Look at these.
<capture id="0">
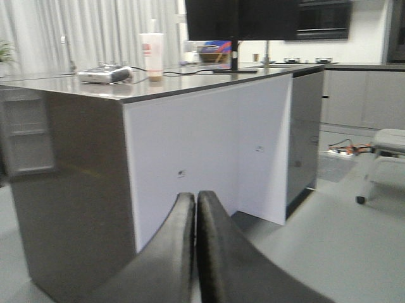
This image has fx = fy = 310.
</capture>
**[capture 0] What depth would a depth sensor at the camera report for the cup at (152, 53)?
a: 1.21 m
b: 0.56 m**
a

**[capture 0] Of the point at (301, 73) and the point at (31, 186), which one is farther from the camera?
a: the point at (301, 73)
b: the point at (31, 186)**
a

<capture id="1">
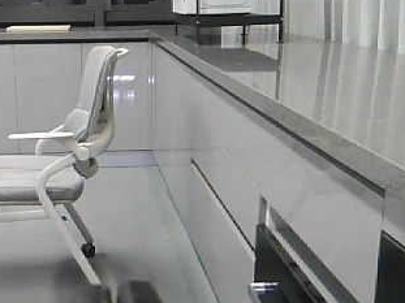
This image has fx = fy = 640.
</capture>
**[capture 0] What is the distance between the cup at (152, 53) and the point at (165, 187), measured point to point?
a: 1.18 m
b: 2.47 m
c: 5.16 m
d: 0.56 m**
d

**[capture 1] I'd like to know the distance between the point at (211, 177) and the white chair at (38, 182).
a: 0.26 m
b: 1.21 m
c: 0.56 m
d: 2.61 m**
c

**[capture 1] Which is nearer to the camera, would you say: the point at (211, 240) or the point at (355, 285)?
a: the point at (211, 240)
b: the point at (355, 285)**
b

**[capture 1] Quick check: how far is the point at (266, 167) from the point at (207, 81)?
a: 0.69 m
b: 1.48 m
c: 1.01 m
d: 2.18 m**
a

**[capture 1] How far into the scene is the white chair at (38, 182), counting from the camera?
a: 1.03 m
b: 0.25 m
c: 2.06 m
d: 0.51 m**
c

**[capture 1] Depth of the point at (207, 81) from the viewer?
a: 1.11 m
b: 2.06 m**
b

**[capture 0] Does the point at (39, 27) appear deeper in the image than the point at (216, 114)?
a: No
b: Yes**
b

